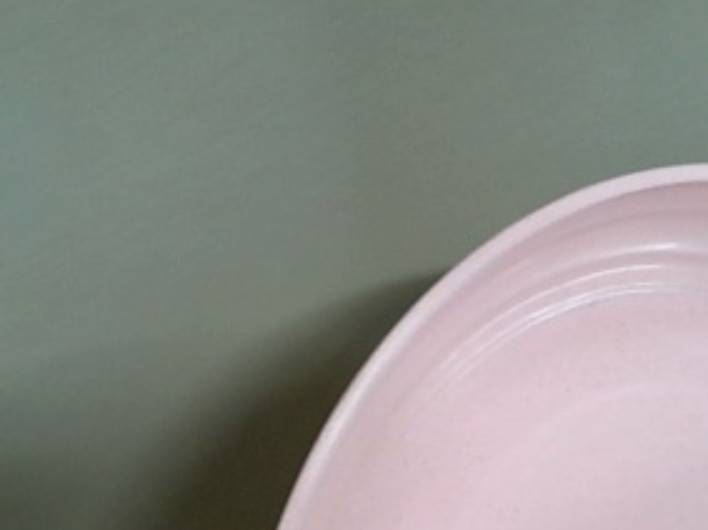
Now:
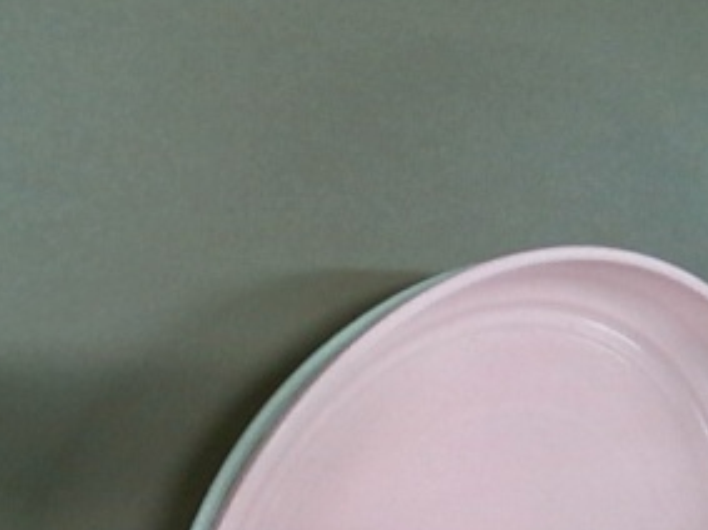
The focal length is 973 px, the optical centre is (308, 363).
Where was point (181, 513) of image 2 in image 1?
out of view
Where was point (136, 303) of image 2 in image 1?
out of view
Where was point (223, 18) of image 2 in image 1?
out of view
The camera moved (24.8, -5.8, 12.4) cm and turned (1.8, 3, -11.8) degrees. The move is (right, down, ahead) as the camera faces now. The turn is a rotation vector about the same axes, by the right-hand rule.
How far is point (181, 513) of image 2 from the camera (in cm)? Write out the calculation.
In image 1: out of view, so can't triangulate
Estimated depth ≈ 22.0 cm
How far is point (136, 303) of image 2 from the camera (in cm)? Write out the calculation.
In image 1: out of view, so can't triangulate
Estimated depth ≈ 21.1 cm
